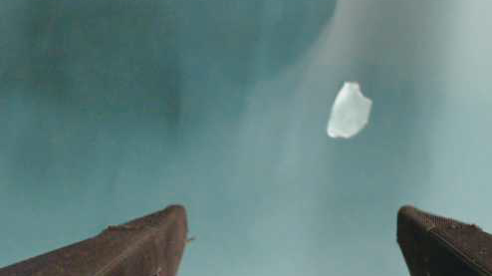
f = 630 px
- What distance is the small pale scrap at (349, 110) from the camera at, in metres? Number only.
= 0.200
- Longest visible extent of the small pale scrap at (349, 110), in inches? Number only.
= 0.7
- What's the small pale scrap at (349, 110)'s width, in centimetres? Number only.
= 1.2
